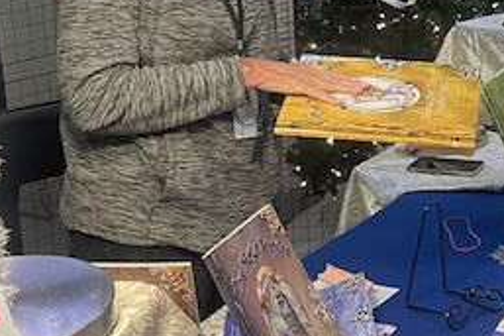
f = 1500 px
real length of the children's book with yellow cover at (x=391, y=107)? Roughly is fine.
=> about 0.3 meters
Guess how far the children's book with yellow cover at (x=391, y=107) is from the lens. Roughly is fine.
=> about 2.1 meters
